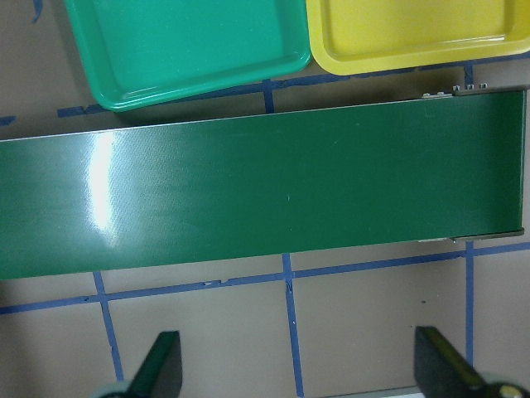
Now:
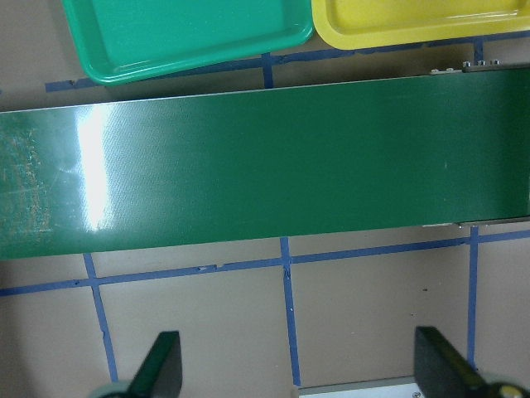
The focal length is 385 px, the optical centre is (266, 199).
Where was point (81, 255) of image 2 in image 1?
[91, 273]
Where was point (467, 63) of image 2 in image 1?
[457, 87]
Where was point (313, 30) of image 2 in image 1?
[311, 57]
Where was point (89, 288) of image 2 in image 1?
[98, 303]
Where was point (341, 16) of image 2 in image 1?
[338, 44]
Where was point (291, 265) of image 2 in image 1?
[293, 280]
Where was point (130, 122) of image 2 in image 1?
[138, 147]
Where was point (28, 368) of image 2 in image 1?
[39, 382]
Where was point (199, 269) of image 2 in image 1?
[204, 284]
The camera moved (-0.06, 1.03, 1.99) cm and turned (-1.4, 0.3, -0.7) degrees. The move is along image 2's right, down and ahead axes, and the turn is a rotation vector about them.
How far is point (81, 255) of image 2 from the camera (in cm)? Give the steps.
Match in image 1: (91, 273)
Lens distortion: small
Without the rotation = (91, 273) rotated by (1.4, -0.3, 0.7) degrees = (88, 261)
Parallax in x = 88 − 81 = 7 px, too small to triangulate
Depth ≈ 47.9 cm
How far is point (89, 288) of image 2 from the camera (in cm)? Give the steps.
Match in image 1: (98, 303)
Lens distortion: small
Without the rotation = (98, 303) rotated by (1.4, -0.3, 0.7) degrees = (95, 291)
Parallax in x = 95 − 89 = 6 px, too small to triangulate
Depth ≈ 49.1 cm
